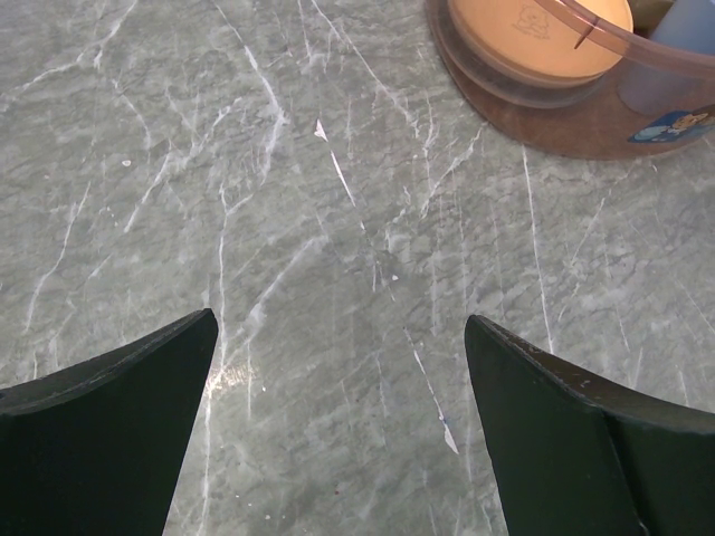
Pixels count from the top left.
Tell me the distance from the viewpoint to point (x=336, y=288). Roughly is fine.
37cm

dist point (x=217, y=431) to point (x=565, y=26)? Roughly is fine.
40cm

What is the distance between the camera and point (x=635, y=420)? Roughly is fine.
6cm

If I drew a straight line from point (x=106, y=27) to point (x=620, y=265), how long would it be? Roughly is fine.
56cm

Can you tell me whether point (x=579, y=184) or point (x=565, y=26) is closer to the camera?
Point (x=565, y=26)

quick q: point (x=217, y=431) under 20cm from the cam?
No

